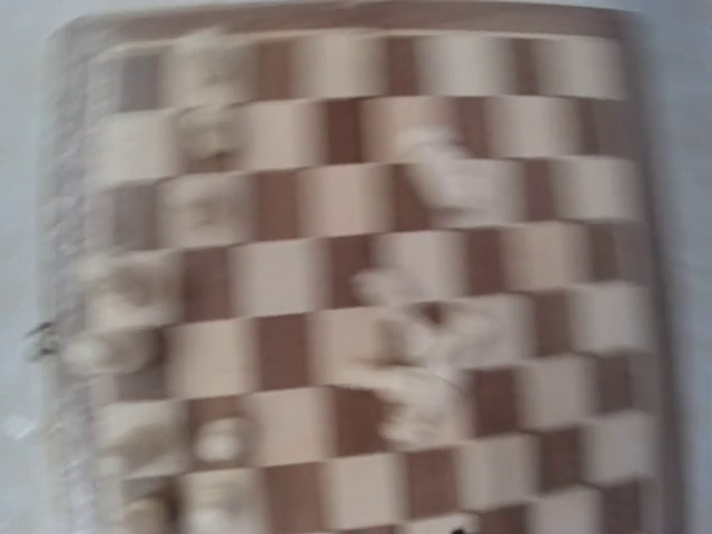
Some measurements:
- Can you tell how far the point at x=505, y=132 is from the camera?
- 25.0 cm
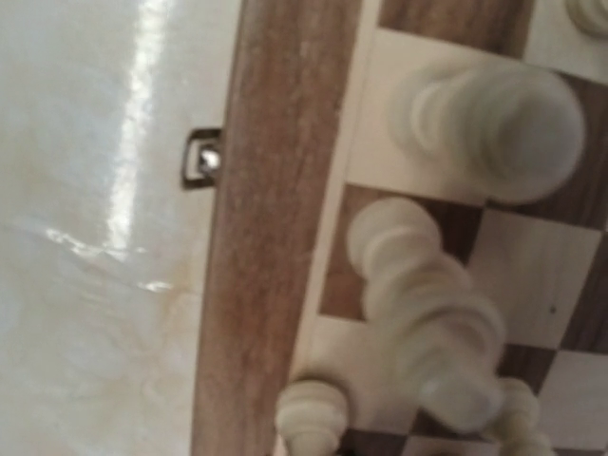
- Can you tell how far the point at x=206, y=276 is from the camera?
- 10.6 cm
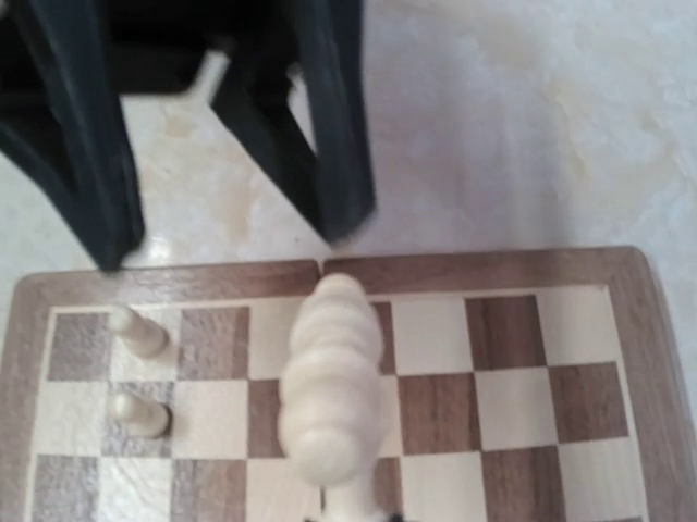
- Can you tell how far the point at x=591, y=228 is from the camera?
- 26.2 cm
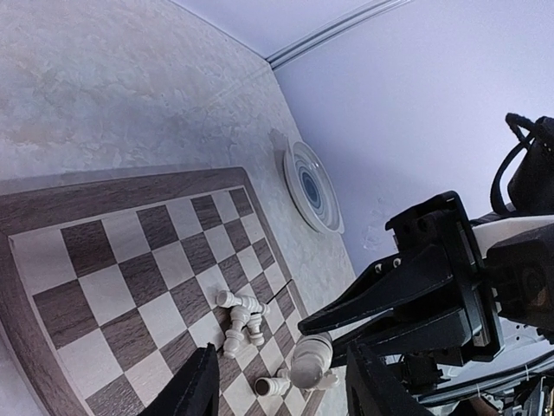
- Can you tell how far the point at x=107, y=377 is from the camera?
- 13.2 cm
